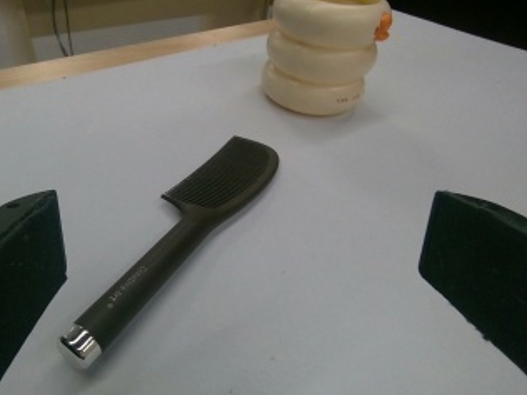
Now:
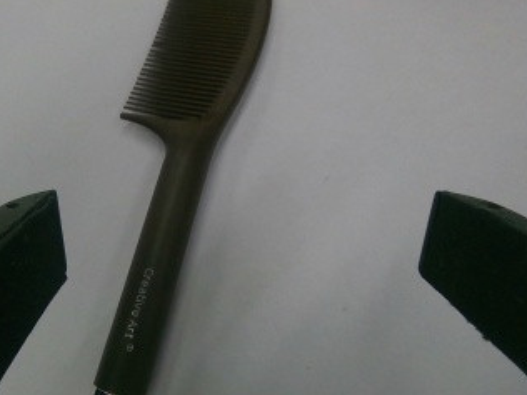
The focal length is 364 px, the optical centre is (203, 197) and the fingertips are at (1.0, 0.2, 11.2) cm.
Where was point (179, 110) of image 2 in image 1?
[198, 201]
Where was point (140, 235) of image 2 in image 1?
[145, 254]
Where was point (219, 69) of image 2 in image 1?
[232, 189]
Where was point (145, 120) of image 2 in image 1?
[175, 201]
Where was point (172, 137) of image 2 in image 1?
[188, 211]
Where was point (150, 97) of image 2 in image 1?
[183, 192]
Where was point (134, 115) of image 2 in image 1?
[169, 198]
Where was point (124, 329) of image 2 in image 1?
[110, 294]
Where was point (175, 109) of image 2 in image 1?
[196, 200]
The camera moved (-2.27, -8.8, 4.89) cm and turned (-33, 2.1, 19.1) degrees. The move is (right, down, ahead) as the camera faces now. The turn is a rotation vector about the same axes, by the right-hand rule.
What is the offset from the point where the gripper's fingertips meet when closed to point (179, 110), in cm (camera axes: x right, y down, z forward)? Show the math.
In image 1: (198, 201)
Lens distortion: small
Corrected for the turn = (198, 201) rotated by (33, -2.1, -19.1) degrees = (144, -25)
Shift in y = -25 − 110 = -135 px
Pixels from centre = -25 − 197 = -222 px
Depth = (focal length × move down − pixels from centre × move ahead) ÷ shift = (364 × (-8.8) − (-222) × 4.89) ÷ (-135) = (-3203.2 − (-1085.58)) ÷ (-135) = -2117.62 ÷ (-135) = 15.7 cm
Right of the camera = (x − centre x) × depth ÷ focal length = (179 − 203) × 15.7 ÷ 364 = -1.0 cm
Down from the camera = (y − centre y) × depth ÷ focal length = (110 − 197) × 15.7 ÷ 364 = -3.8 cm
From the fingertips = (right, down, depth) − fingertips = (-1.0, -3.8, 15.7) − (1.0, 0.2, 11.2) = (-2.0, -4.0, 4.5) cm
If I closed now, would that point be between the fingertips? no
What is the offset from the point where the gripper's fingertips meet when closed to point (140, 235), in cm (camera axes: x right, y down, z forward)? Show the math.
In image 1: (145, 254)
Lens distortion: small
Corrected for the turn = (145, 254) rotated by (33, -2.1, -19.1) degrees = (113, 59)
Shift in y = 59 − 235 = -176 px
Pixels from centre = 59 − 197 = -138 px
Depth = (focal length × move down − pixels from centre × move ahead) ÷ shift = (364 × (-8.8) − (-138) × 4.89) ÷ (-176) = (-3203.2 − (-674.82)) ÷ (-176) = -2528.38 ÷ (-176) = 14.4 cm
Right of the camera = (x − centre x) × depth ÷ focal length = (140 − 203) × 14.4 ÷ 364 = -2.5 cm
Down from the camera = (y − centre y) × depth ÷ focal length = (235 − 197) × 14.4 ÷ 364 = 1.5 cm
From the fingertips = (right, down, depth) − fingertips = (-2.5, 1.5, 14.4) − (1.0, 0.2, 11.2) = (-3.5, 1.3, 3.2) cm
If I closed now, would that point be between the fingertips? no
